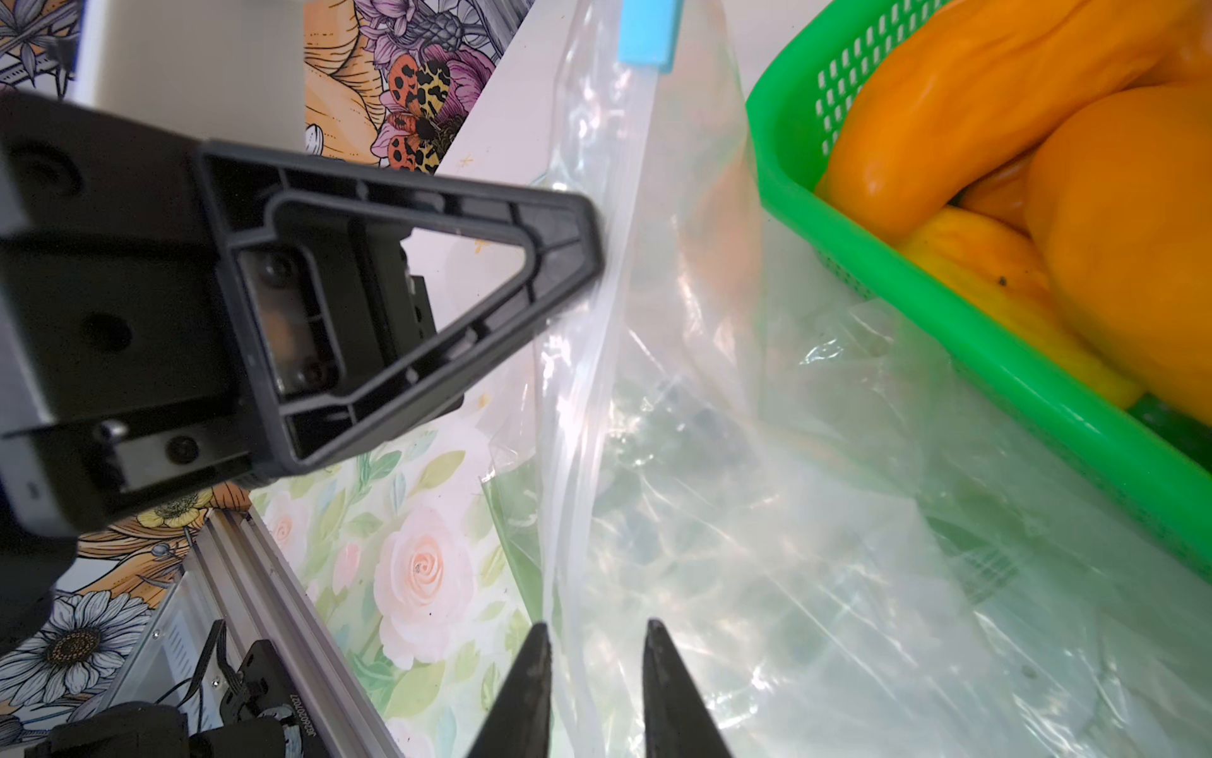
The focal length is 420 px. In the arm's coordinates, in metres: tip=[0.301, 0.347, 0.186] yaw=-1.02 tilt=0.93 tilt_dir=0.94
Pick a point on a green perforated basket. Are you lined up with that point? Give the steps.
Green perforated basket: pixel (802, 98)
Going straight down, the gripper lands at: (734, 602)
Error right in the picture ≈ 0.073 m
Error up in the picture ≈ 0.235 m
Picture right, in the arm's axes = (cos(yaw), sin(yaw)) = (cos(-1.02), sin(-1.02)) = (0.523, -0.852)
Picture up, in the arm's axes = (-sin(yaw), cos(yaw)) = (0.852, 0.523)
Move = error right × picture right + error up × picture up = 0.073 × (0.523, -0.852) + 0.235 × (0.852, 0.523) = (0.238, 0.061) m
Goal = tip + move = (0.301, 0.347) + (0.238, 0.061) = (0.539, 0.408) m
Length of the move = √(0.238² + 0.061²) = 0.246 m
Lined up (within 0.02 m)? 0.246 ≥ 0.02, so no
